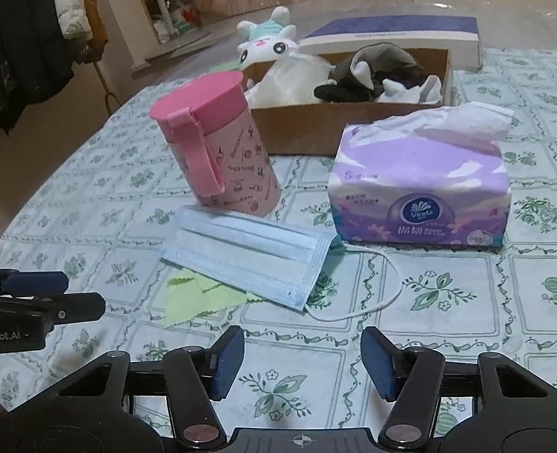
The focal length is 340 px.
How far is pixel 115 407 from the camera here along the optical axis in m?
0.060

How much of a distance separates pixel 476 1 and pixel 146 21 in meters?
1.734

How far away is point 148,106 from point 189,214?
572mm

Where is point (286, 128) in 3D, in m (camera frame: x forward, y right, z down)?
(0.385, 0.008, -0.112)

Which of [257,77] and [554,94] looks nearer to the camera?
[554,94]

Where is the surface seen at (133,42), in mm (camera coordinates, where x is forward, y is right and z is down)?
(1634, -830, -1044)

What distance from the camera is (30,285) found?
0.701 ft

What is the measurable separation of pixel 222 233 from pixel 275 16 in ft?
1.696

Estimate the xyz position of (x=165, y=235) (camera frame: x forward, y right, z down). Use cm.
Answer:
(37.1, -12.6, 0.8)

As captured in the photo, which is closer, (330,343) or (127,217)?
(330,343)

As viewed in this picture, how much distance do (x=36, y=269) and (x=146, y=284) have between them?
0.777 ft

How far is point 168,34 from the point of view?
178.0 centimetres

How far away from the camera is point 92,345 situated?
0.924 ft

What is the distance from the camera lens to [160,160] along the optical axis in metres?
0.518

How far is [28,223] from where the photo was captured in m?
0.532

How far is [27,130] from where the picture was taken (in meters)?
1.188

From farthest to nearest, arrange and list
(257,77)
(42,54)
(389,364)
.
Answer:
(42,54) > (257,77) > (389,364)

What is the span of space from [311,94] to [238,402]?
375 millimetres

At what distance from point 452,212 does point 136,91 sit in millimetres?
1958

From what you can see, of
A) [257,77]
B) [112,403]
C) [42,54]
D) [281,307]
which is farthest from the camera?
[42,54]

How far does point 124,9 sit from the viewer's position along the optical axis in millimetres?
1519

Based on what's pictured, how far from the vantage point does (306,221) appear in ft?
1.060

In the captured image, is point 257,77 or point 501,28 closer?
point 257,77
